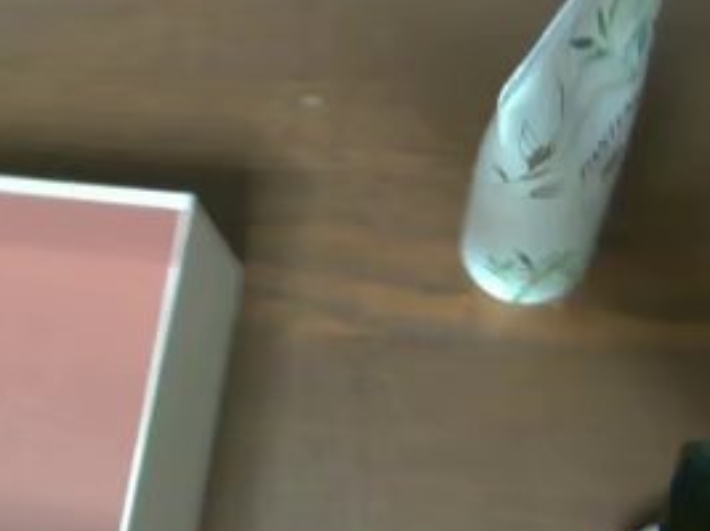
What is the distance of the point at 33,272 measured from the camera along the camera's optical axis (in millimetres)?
409

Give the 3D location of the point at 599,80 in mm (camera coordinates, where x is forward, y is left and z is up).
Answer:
(227, -62, 48)

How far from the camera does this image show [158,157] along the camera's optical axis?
426mm

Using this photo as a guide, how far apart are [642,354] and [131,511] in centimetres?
21.7

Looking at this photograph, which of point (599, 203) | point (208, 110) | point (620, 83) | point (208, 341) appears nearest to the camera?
point (620, 83)

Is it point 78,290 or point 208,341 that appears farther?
point 78,290

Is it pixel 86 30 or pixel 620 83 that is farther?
pixel 86 30

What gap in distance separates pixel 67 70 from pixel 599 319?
294 mm

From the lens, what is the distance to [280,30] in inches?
17.45

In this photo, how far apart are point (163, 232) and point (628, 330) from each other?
198 millimetres

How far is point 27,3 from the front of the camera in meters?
0.46

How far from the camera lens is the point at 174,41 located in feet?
1.47

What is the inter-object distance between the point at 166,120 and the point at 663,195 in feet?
0.78

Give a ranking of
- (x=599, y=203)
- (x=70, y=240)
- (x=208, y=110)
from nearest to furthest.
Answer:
(x=599, y=203)
(x=70, y=240)
(x=208, y=110)

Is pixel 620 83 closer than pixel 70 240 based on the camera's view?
Yes

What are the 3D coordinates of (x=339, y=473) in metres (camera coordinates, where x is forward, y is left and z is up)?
(0.371, 0.008, -0.086)

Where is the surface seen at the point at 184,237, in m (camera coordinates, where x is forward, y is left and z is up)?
(0.311, 0.063, 0.010)

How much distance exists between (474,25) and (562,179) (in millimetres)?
215

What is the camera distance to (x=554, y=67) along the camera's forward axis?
201 millimetres

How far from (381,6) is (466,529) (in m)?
0.25

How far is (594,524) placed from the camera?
359 millimetres

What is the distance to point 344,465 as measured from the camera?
37.3 centimetres

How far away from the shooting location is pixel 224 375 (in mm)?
388
